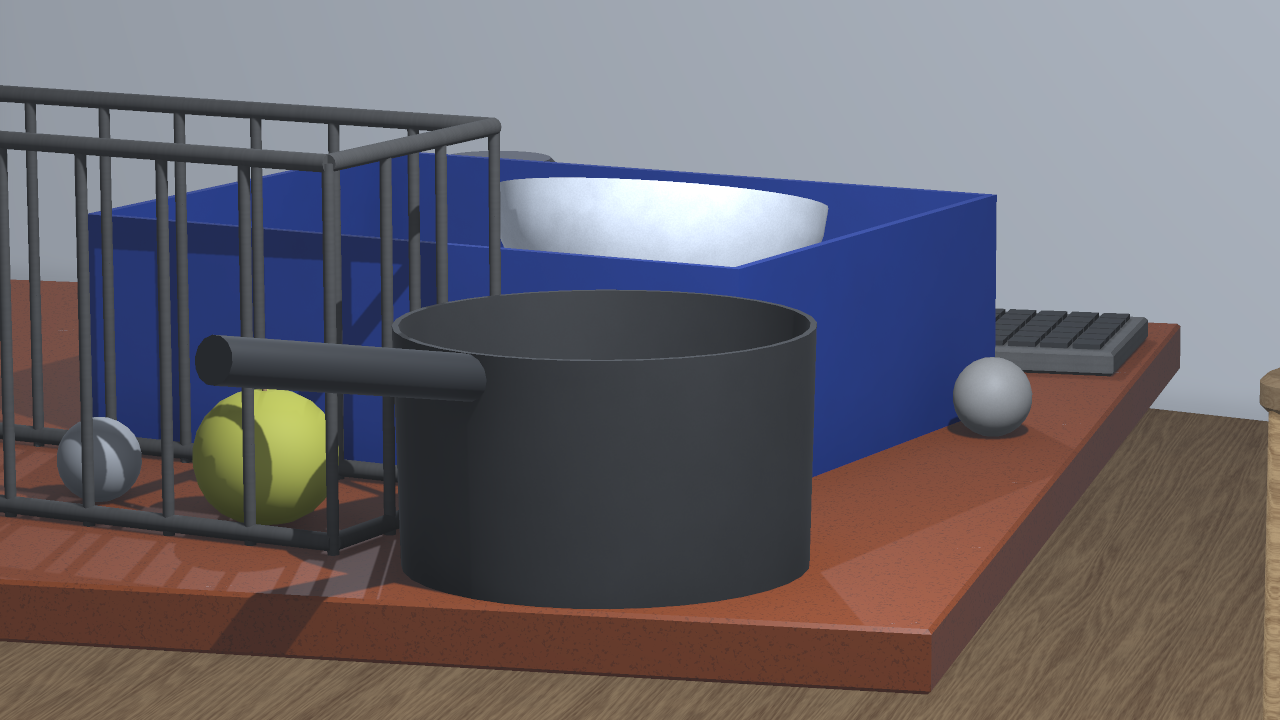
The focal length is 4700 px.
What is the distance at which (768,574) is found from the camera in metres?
2.17

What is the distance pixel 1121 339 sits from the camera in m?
2.75

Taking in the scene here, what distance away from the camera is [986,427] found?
8.268ft

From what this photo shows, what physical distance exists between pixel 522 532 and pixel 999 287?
4137mm

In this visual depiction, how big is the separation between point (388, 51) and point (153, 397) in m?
4.23

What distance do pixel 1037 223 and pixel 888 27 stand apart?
1.103 ft

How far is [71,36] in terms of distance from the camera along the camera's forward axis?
7.05 m

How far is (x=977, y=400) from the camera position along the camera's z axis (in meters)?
2.51

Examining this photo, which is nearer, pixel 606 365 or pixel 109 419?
pixel 606 365

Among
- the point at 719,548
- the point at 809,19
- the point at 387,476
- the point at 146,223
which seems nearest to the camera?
the point at 719,548

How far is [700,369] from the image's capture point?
212.4 cm

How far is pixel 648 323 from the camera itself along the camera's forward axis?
90.77 inches

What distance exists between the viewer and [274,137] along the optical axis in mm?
6870

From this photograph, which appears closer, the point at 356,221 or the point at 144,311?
the point at 144,311

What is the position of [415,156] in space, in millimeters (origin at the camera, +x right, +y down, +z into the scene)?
(-113, -103, 2374)

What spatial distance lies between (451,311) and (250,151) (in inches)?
4.98

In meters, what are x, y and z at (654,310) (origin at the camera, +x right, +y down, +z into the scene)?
(0.007, -0.024, 2.304)
